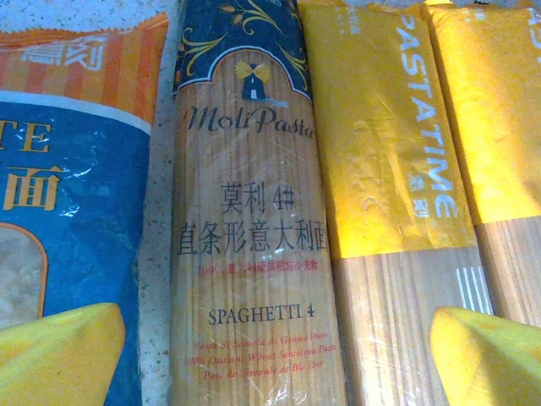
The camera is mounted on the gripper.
Kindly provide the distance between the point at (511,38) and the dark blue pack near (249,211). Tell me briefly. -> Straight line: 19.5 cm.
Kindly provide the distance between the point at (397,75) and the point at (184,331). Tell me briefly. -> Straight line: 17.1 cm.
Kindly provide the distance between the point at (161,374) and the point at (171,347). Tell me briefly. -> Straight line: 2.6 cm.
Kindly provide the distance between the point at (6,140) and the point at (172,130). Tell me briefly. -> Straight line: 8.3 cm.
Which is at a greater distance from the camera, the point at (397,75) or the dark blue pack near (249,211)? Tell me briefly. -> I'd go with the point at (397,75).
Which is at less depth: the point at (171,347) or the point at (6,140)? Tell me briefly. -> The point at (6,140), it seems.
Estimate depth: the point at (161,374). Tell me briefly. -> Estimated at 15.3 cm.
For the point at (172,130) and the point at (184,331), which is farther from the camera? Tell me briefly. -> The farther one is the point at (172,130).
